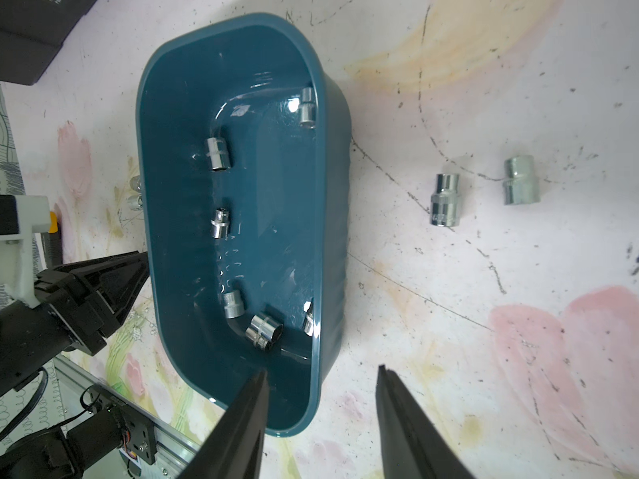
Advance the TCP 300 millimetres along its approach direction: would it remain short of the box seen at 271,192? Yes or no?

no

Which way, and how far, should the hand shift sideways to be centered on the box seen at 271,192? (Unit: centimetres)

Centering the tool tip on the box seen at 271,192 calls for a sideways translation of 4.3 centimetres left.

